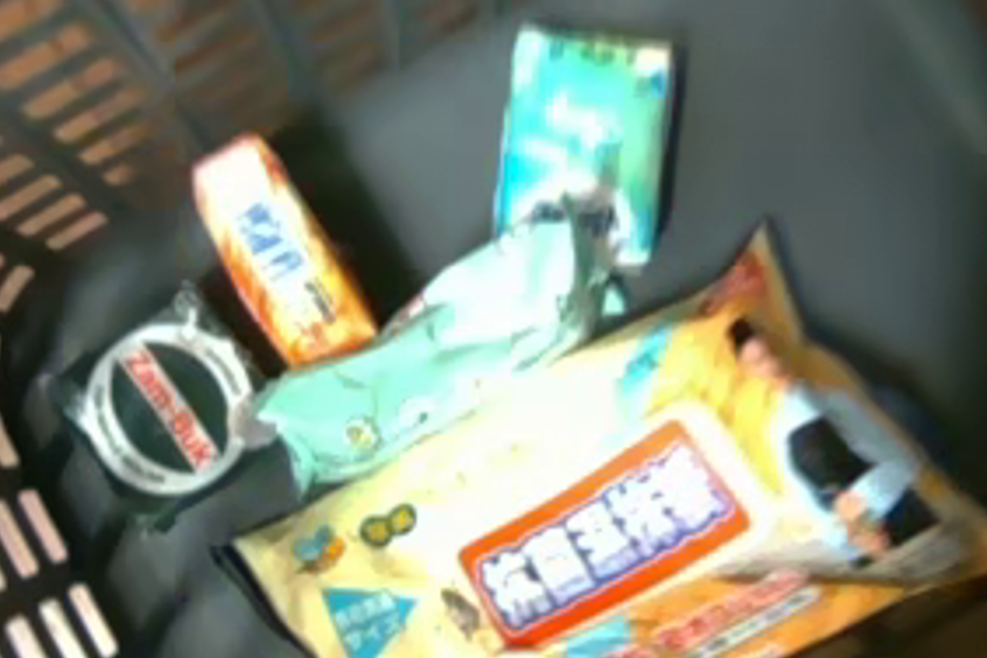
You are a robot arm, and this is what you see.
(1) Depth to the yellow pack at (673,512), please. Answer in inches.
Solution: 13.7 in
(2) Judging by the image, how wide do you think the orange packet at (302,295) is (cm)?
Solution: 3.1 cm
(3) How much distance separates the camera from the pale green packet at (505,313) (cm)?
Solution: 34.8 cm
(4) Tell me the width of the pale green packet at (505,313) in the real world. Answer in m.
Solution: 0.038 m
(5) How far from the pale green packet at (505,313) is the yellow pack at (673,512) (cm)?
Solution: 8.0 cm
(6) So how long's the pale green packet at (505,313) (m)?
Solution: 0.119 m
